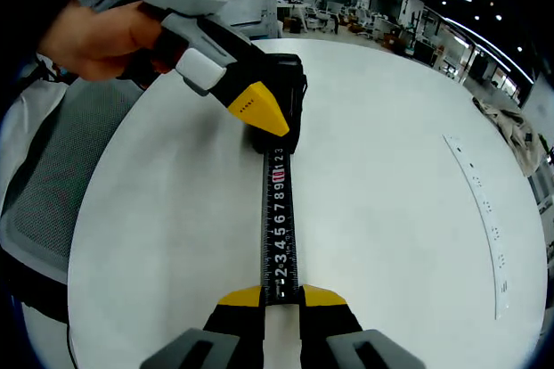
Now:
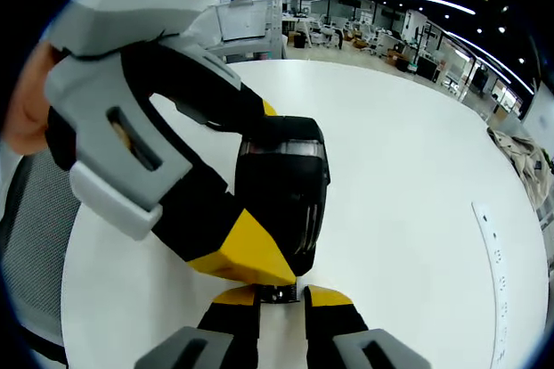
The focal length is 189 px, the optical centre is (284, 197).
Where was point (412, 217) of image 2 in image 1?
[382, 133]
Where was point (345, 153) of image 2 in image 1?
[326, 95]
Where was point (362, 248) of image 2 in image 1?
[339, 145]
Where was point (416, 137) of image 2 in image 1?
[390, 90]
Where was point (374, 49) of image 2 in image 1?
[370, 33]
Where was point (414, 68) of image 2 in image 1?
[411, 52]
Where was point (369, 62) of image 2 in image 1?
[364, 44]
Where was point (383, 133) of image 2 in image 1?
[359, 85]
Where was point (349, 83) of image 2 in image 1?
[335, 54]
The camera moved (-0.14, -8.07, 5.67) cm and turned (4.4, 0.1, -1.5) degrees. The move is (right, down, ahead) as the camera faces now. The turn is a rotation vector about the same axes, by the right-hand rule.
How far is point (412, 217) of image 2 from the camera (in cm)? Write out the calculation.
In image 1: (382, 133)
Lens distortion: too large to triangulate
Depth by eye ~ 15.4 cm
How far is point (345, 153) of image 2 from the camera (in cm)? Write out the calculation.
In image 1: (326, 95)
Lens distortion: too large to triangulate
Depth by eye ~ 19.6 cm
